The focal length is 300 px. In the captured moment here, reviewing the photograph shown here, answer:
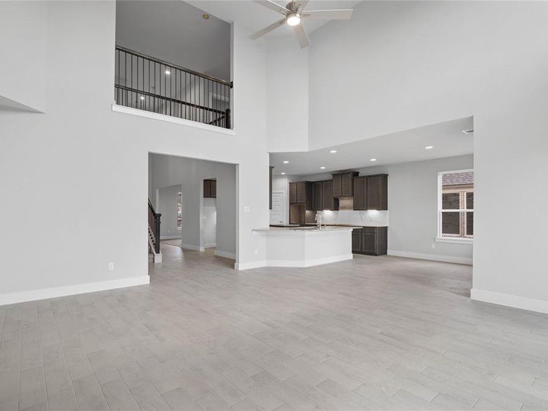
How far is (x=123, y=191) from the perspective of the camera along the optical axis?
4708 millimetres

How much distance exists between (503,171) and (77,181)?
588cm

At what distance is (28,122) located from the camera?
3.90 meters

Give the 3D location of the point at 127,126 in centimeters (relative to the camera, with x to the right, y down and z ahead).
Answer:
(-238, -128, 478)

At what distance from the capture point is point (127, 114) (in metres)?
4.78

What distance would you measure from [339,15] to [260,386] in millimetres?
4299

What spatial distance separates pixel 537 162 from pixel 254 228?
15.3 ft

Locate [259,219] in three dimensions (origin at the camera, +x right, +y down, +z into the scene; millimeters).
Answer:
(-338, 313, 6683)

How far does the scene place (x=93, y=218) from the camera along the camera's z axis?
14.5 ft

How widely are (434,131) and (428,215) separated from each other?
350 cm

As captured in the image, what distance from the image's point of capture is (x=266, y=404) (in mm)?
1880

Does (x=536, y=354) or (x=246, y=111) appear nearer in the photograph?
(x=536, y=354)

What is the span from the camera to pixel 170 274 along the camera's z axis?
5738mm

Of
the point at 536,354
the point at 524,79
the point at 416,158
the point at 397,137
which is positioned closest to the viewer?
the point at 536,354

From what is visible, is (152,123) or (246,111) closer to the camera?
(152,123)

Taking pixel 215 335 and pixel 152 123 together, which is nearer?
pixel 215 335

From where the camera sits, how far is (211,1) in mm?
5660

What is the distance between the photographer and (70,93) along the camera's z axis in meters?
4.24

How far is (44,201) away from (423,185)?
8.25 metres

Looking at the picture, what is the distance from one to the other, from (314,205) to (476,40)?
22.6ft

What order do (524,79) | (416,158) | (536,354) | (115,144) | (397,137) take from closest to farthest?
(536,354), (524,79), (115,144), (397,137), (416,158)

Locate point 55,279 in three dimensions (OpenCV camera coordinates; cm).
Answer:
(-307, 105, 410)

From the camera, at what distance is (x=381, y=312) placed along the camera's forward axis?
3697 mm
